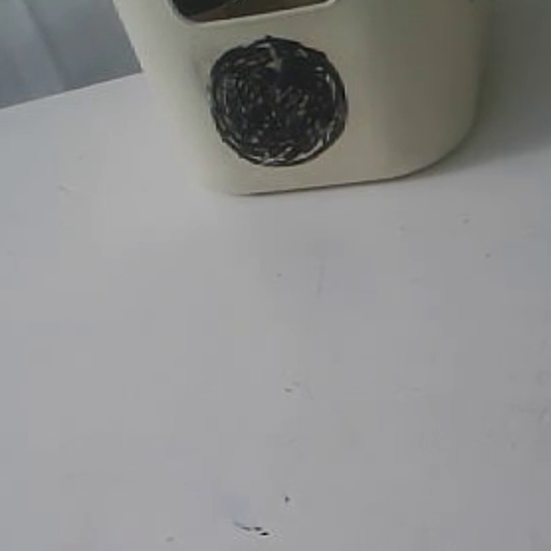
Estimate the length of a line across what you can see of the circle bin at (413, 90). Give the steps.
Real size ≈ 15.4 cm
Edge pixels: (159, 92), (478, 92)
Size in pixels = 478 − 159 = 319 px
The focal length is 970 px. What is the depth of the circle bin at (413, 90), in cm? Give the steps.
Depth = focal length × real size / size in pixels = 970 × 15.4 / 319 = 46.8 cm
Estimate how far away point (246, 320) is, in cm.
42.5
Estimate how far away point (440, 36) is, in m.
0.433
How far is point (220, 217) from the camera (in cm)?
50.3
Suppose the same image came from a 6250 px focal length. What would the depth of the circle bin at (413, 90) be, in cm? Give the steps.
Depth = focal length × real size / size in pixels = 6250 × 15.4 / 319 = 301.7 cm
